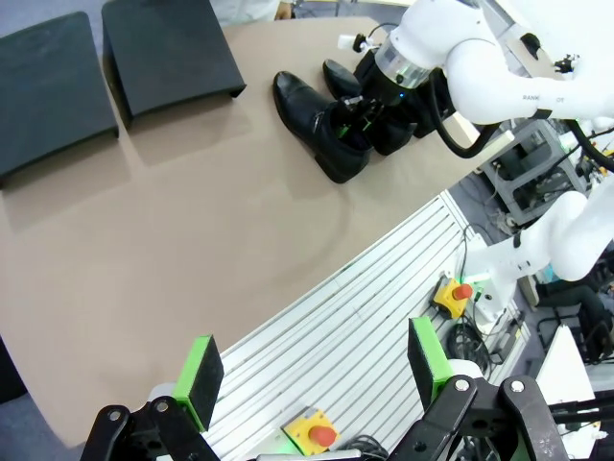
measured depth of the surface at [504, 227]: 257 cm
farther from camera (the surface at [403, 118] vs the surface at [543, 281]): the surface at [543, 281]
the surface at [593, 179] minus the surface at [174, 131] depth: 136 cm
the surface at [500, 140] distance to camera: 127 cm
